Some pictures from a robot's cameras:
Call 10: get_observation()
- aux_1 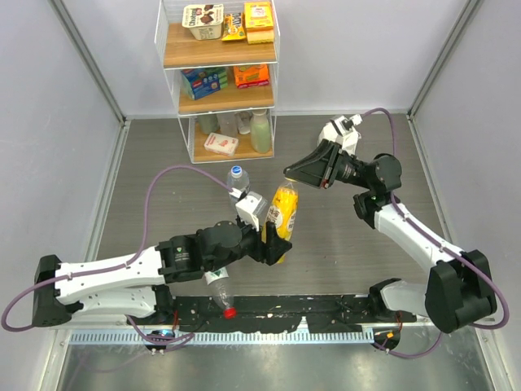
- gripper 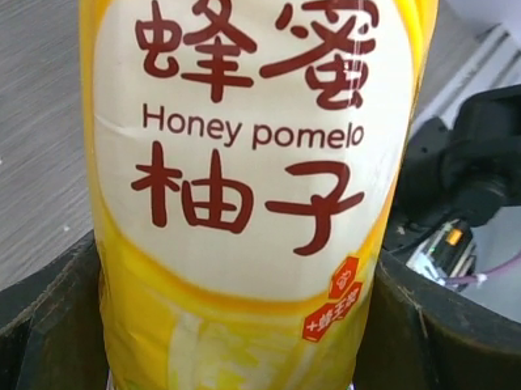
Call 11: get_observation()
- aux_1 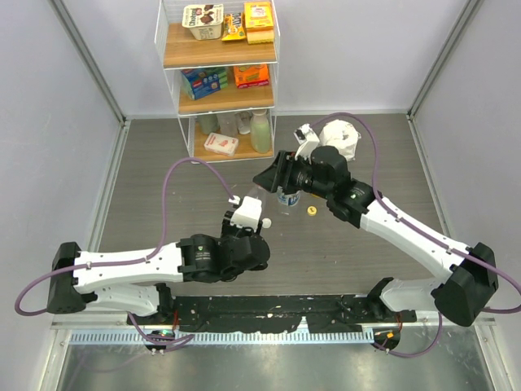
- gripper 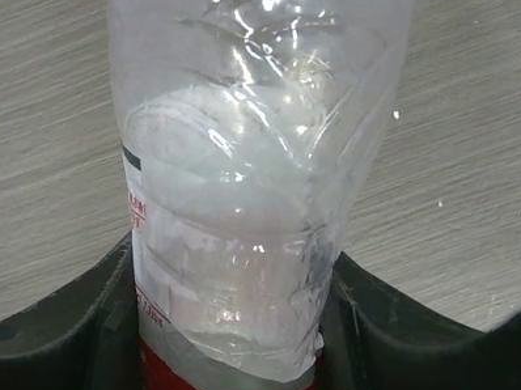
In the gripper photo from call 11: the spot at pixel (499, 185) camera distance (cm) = 31.9
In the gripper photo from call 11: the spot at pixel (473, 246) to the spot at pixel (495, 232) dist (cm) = 1.6
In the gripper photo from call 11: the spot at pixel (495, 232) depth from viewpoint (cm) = 31.5
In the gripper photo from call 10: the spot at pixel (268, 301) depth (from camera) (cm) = 8.2
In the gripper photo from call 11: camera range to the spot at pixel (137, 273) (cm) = 11.0
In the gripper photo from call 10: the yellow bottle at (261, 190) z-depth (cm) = 7.4
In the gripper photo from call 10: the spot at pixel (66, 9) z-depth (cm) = 37.6
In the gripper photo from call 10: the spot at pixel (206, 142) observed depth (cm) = 7.2
